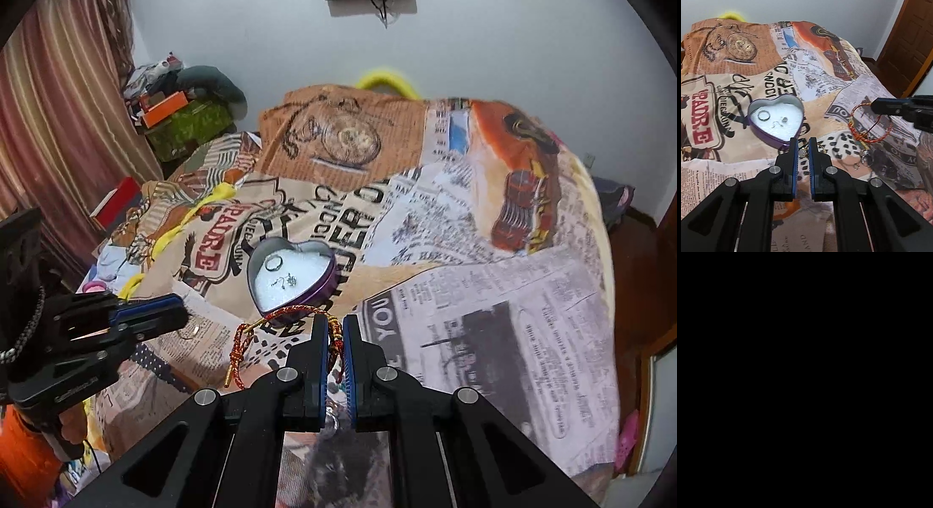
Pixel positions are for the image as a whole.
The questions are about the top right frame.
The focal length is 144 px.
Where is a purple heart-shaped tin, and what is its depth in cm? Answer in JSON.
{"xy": [778, 141], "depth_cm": 21.5}
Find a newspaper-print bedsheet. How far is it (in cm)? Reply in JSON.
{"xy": [710, 166], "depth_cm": 16.8}
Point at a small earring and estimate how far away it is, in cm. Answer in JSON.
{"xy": [784, 120], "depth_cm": 24.6}
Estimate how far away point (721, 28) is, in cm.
40.7
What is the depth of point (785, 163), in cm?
8.8
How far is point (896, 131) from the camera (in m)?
0.274
